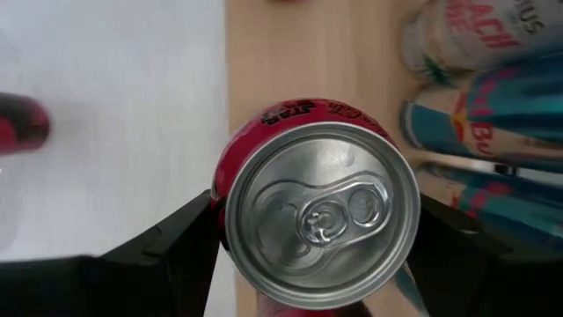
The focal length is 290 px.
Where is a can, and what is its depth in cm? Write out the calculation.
Pixel: (315, 189)
Edge pixels: (256, 117), (373, 291)
Size in pixels = √((373 - 256)² + (291 - 117)²) = 210 px
True size ≈ 6.4 cm
Depth = focal length · true size / size in pixels = 290 · 6.4 / 210 = 8.8 cm
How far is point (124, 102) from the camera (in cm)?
34.5
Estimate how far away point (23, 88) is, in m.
0.33
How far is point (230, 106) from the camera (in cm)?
20.9
